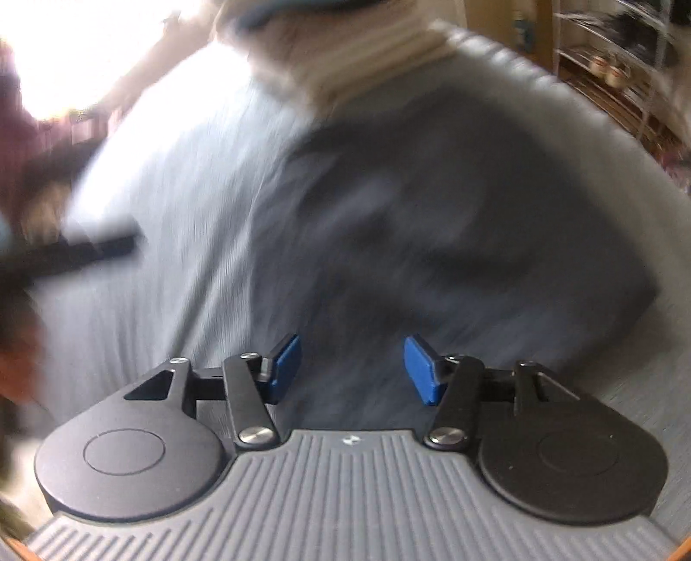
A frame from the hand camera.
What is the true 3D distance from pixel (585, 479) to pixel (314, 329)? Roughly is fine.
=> 17 cm.
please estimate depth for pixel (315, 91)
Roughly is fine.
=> 31 cm.
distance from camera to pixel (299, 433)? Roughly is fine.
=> 6 cm.
